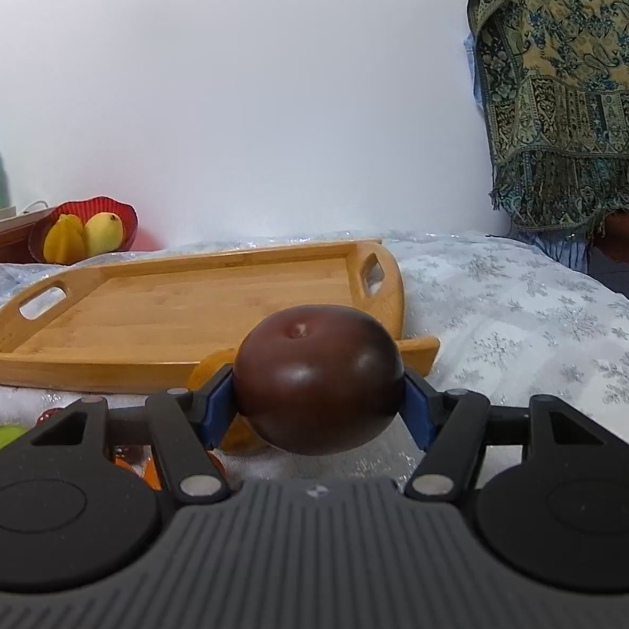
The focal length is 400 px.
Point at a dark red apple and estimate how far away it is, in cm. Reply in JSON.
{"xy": [318, 374], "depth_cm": 11.3}
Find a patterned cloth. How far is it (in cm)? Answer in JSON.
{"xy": [582, 64], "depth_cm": 57.5}
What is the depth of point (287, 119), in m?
0.72
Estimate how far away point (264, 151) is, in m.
0.74
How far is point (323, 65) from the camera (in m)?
0.69
